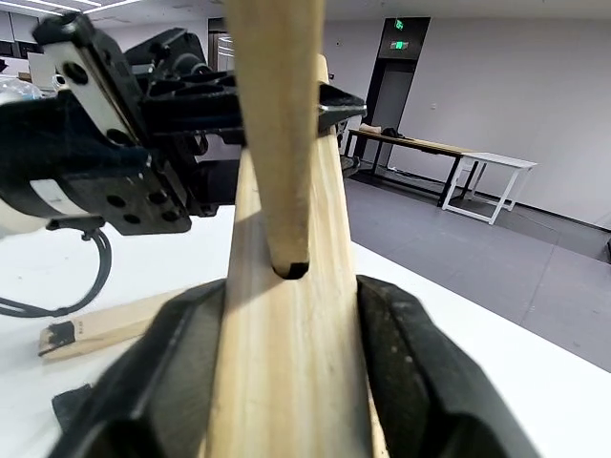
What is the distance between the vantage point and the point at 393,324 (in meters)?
0.068

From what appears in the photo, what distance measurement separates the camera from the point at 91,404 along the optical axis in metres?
0.050

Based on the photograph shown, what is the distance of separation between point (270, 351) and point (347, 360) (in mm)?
21

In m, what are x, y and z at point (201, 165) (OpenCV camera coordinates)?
(-0.053, -0.047, 0.154)

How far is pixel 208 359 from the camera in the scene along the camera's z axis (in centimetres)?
7.5

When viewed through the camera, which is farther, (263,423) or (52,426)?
(52,426)

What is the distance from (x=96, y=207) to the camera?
13.8cm

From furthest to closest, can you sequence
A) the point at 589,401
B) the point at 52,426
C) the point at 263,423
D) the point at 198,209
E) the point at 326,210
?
the point at 589,401 > the point at 52,426 > the point at 198,209 > the point at 326,210 > the point at 263,423

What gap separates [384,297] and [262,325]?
0.118ft

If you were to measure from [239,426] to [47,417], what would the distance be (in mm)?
242

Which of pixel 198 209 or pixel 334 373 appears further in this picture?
pixel 198 209

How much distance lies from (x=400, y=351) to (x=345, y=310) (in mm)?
27

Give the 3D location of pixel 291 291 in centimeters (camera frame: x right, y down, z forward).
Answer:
(-0.3, 1.2, 9.0)

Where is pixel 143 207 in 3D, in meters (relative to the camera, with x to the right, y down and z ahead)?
(-0.073, -0.021, 0.135)

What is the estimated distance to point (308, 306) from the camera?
8.8 centimetres

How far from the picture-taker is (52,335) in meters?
0.277

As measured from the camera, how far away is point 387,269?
47.7 centimetres

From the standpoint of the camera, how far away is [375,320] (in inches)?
3.05

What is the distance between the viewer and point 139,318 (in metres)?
0.308

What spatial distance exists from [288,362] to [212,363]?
0.020 metres

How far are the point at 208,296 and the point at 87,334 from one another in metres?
0.280

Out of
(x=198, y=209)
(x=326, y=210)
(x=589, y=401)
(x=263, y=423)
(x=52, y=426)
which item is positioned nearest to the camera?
(x=263, y=423)

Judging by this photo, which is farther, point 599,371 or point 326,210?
point 599,371
